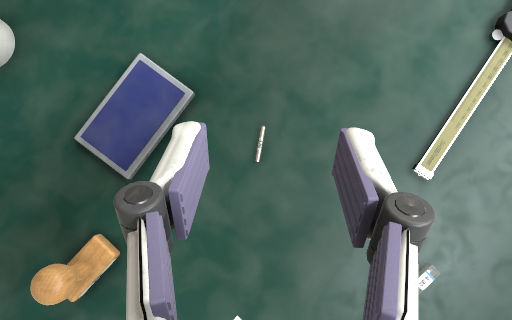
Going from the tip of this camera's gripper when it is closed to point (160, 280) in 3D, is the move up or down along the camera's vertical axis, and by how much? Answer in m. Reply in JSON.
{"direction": "down", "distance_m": 0.027}

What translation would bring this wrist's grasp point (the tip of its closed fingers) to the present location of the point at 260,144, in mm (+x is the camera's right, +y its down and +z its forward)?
(-2, -18, 197)

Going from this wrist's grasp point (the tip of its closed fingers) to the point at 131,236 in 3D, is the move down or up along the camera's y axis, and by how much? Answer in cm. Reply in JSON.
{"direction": "down", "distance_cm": 2.1}

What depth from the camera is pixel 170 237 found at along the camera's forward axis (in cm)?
11.2

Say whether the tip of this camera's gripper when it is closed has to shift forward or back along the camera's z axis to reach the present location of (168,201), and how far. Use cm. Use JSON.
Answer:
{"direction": "back", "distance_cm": 2.2}

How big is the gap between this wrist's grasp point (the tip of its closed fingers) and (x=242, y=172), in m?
0.202

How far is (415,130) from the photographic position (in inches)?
13.25

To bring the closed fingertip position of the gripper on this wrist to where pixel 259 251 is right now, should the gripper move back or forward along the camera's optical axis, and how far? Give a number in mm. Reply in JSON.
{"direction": "forward", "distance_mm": 196}

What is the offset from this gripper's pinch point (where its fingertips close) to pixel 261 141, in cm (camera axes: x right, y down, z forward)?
(-0.1, -2.1, 19.7)

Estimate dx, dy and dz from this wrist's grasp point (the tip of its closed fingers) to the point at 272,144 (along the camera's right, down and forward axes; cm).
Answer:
(1.1, -1.8, 20.2)

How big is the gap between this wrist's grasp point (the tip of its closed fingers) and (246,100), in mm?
215

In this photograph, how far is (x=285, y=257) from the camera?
13.04 inches

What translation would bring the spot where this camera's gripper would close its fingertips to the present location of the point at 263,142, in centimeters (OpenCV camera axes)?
(0.1, -2.0, 20.2)

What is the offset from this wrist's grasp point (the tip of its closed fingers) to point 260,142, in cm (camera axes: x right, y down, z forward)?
(-0.2, -2.0, 19.7)

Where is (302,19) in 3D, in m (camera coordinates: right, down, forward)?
(0.049, -0.147, 0.345)

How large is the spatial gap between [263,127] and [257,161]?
0.035m

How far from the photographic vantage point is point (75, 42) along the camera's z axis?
0.347m

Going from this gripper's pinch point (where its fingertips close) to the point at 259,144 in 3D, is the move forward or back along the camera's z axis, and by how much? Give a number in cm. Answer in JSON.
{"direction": "forward", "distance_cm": 19.7}
